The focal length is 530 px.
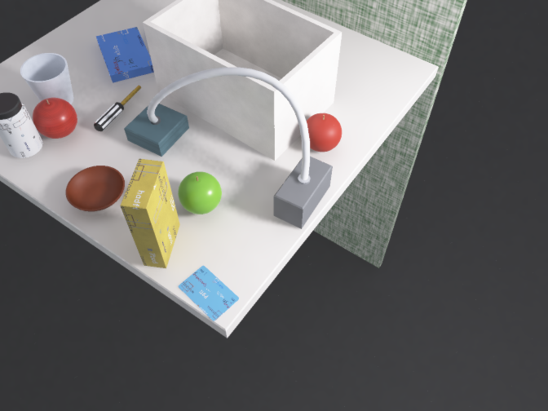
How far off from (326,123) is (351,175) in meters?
0.108

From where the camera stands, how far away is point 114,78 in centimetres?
112.0

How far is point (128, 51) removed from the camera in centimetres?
115.5

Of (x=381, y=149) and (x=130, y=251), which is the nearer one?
(x=130, y=251)

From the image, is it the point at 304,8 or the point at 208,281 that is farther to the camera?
the point at 304,8

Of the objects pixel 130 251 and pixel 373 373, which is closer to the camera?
pixel 130 251

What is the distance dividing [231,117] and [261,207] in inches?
7.34

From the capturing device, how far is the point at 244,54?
45.56 inches

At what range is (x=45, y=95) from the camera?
1036 mm

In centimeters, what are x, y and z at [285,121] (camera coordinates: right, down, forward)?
(2.1, -15.1, 95.3)

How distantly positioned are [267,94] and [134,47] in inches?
17.20

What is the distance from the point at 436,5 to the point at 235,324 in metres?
0.745

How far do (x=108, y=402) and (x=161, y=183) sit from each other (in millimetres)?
1086

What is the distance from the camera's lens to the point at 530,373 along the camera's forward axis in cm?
165.1

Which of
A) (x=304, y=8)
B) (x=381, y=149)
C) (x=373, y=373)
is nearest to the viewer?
(x=304, y=8)

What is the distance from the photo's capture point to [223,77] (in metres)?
0.924

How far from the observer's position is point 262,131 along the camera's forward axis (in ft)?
3.151

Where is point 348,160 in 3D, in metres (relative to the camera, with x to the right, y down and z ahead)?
(0.141, -0.085, 1.001)

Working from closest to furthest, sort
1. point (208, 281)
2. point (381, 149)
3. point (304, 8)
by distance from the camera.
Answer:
point (208, 281) < point (304, 8) < point (381, 149)

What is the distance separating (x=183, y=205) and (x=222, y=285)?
155 millimetres

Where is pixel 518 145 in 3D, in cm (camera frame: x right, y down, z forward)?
(103.3, -25.3, 222.1)

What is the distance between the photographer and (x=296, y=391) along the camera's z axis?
5.336 feet

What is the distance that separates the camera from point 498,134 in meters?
2.260
